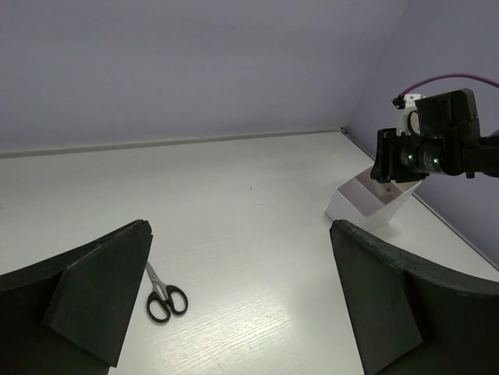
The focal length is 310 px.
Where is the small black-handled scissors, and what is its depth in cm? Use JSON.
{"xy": [167, 304], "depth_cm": 45.0}
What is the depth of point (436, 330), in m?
0.07
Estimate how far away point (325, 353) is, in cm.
45.2
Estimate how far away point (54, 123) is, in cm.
65.3
